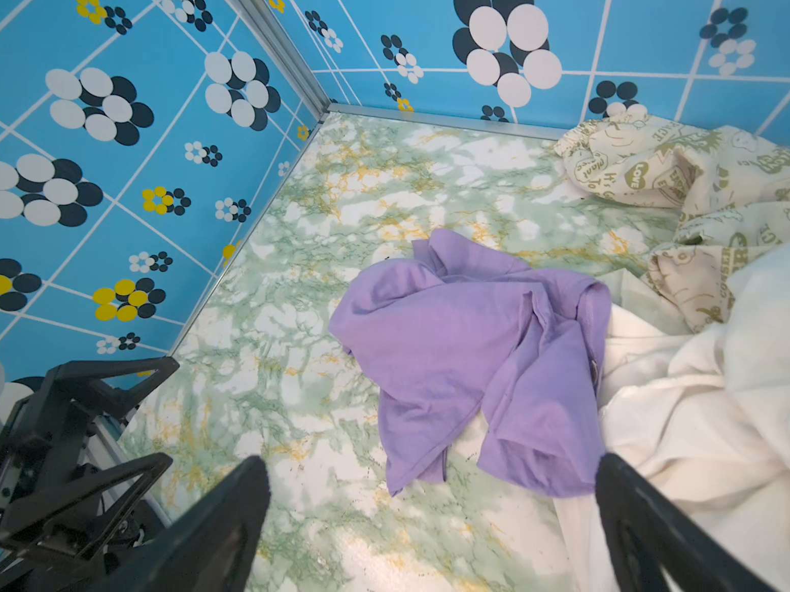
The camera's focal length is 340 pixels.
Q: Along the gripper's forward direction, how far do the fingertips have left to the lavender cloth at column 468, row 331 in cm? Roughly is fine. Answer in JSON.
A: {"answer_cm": 27}
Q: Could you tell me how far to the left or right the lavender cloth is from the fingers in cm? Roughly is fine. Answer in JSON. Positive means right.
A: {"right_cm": 5}
